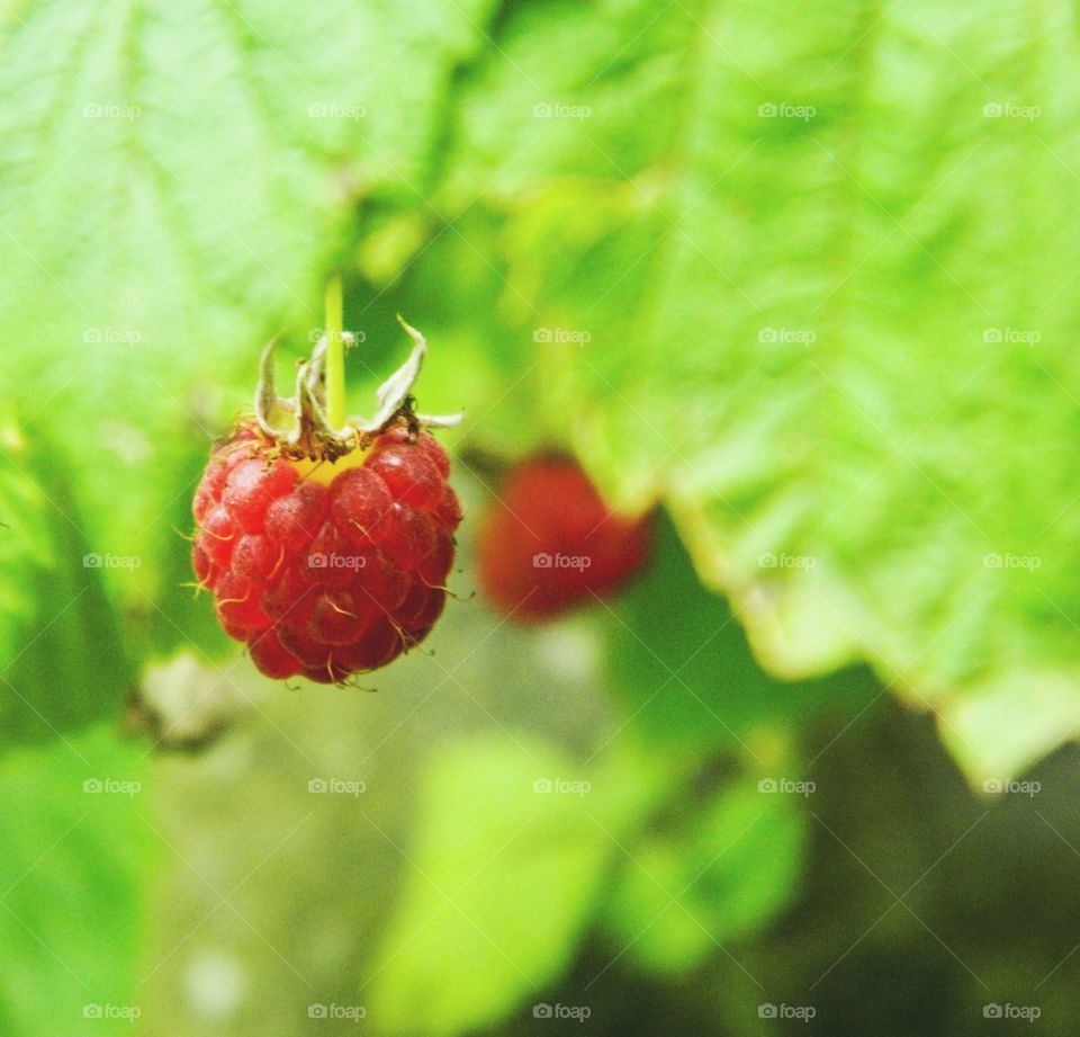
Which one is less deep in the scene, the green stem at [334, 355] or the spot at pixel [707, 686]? the green stem at [334, 355]
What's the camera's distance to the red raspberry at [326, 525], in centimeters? 12.9 centimeters
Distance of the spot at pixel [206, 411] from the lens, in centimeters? 11.2 centimeters
